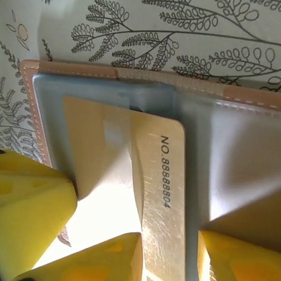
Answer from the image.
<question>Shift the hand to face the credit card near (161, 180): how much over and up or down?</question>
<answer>left by 3 mm, then up by 21 mm</answer>
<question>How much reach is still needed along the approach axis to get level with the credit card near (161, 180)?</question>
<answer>~6 mm</answer>
